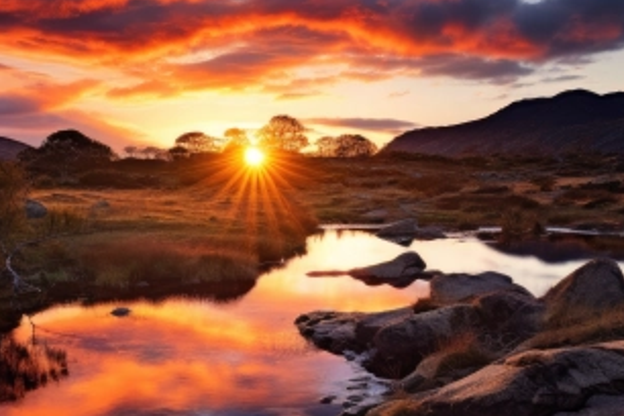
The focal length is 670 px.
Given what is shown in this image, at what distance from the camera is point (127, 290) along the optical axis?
39882 millimetres

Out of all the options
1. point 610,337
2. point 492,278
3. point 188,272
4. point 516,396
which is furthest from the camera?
point 188,272

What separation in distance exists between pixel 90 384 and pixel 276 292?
62.6ft

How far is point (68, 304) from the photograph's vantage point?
3602cm

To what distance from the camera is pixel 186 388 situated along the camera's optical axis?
22.9 m

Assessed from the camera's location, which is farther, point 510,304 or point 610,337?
point 510,304

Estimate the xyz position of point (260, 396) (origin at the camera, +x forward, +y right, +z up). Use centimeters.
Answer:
(2218, -179, -647)

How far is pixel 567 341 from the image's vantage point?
20.3 m

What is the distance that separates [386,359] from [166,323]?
12183 millimetres

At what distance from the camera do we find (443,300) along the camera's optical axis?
32601 millimetres

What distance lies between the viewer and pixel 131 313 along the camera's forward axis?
34239 mm

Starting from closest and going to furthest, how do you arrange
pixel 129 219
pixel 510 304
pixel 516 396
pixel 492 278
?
pixel 516 396 < pixel 510 304 < pixel 492 278 < pixel 129 219

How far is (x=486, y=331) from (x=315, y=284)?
20.1 meters

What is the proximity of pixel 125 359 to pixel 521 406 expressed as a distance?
635 inches

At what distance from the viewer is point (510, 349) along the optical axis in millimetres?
22618

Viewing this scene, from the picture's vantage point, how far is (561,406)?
1532 cm

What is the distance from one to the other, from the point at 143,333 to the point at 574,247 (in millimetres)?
42382

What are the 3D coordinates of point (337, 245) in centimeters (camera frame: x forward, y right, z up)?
(6512, 227, -384)

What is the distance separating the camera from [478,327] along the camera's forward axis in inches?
996

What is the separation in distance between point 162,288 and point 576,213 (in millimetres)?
55744

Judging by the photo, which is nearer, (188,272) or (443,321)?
(443,321)

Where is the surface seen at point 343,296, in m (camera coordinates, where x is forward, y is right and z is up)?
(39.55, 1.77, -5.34)

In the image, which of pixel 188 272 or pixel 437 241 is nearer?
pixel 188 272
